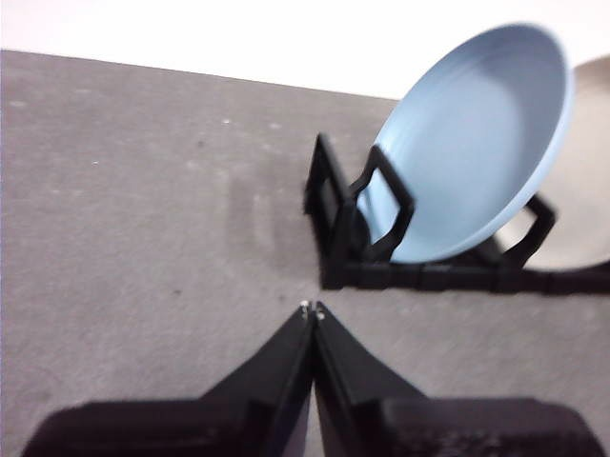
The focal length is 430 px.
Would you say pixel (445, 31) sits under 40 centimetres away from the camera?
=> No
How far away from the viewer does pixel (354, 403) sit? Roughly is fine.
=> Looking through the camera, pixel (354, 403) is about 8 centimetres away.
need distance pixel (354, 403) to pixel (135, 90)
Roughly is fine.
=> Going straight from pixel (354, 403) to pixel (135, 90) covers 62 centimetres.
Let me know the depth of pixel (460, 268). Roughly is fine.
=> From where the picture was taken, pixel (460, 268) is about 36 centimetres away.
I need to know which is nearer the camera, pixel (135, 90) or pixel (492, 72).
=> From the camera's viewpoint, the closer of pixel (135, 90) and pixel (492, 72) is pixel (492, 72).
